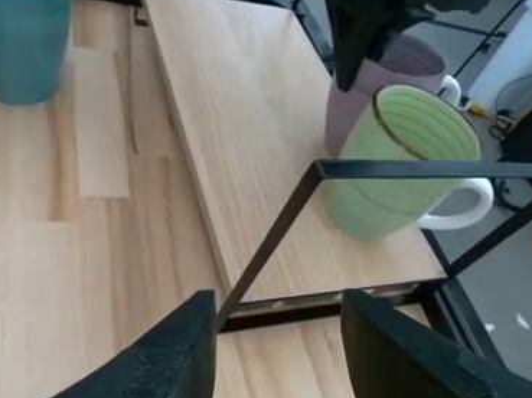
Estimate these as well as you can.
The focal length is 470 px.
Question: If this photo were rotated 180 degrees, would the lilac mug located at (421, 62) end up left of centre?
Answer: yes

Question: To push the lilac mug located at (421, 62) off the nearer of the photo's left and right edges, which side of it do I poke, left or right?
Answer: left

